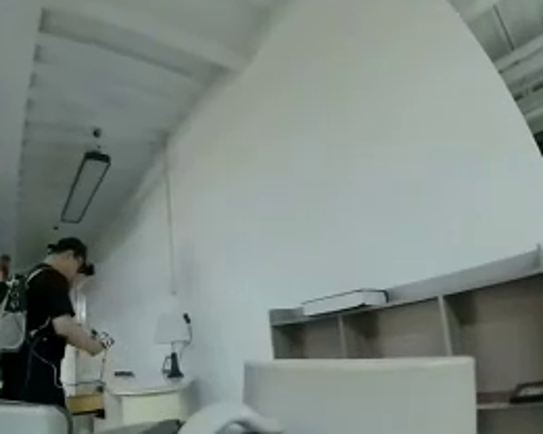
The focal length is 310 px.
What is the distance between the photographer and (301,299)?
1.24 m

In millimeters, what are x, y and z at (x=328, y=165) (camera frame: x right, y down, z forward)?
(223, -198, 1264)

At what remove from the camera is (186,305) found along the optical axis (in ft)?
6.07

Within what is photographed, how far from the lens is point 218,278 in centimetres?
166.6

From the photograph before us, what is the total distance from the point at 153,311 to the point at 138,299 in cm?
34.7

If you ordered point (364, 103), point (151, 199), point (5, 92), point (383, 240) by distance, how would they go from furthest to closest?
point (151, 199) → point (5, 92) → point (364, 103) → point (383, 240)

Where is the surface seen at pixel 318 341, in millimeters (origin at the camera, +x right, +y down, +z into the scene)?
(188, 453, 1134)

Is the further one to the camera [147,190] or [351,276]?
[147,190]

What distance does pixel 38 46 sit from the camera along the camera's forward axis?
1439 mm

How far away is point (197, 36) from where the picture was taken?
5.163 feet

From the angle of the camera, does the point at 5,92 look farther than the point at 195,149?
No

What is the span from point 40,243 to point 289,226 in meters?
3.91

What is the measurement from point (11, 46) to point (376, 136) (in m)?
1.74

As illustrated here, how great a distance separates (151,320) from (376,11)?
232.1 cm

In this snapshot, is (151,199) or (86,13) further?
(151,199)

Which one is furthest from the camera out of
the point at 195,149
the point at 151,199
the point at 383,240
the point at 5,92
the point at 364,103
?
the point at 151,199

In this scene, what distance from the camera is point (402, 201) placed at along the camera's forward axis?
3.367ft

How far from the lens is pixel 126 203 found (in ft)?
10.20

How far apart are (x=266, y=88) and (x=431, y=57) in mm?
837

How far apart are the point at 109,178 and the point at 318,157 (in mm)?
2263

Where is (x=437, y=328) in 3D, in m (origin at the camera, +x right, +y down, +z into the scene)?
(0.489, 0.300, 0.860)

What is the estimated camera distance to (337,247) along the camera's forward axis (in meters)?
1.17

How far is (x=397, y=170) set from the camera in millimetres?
1053
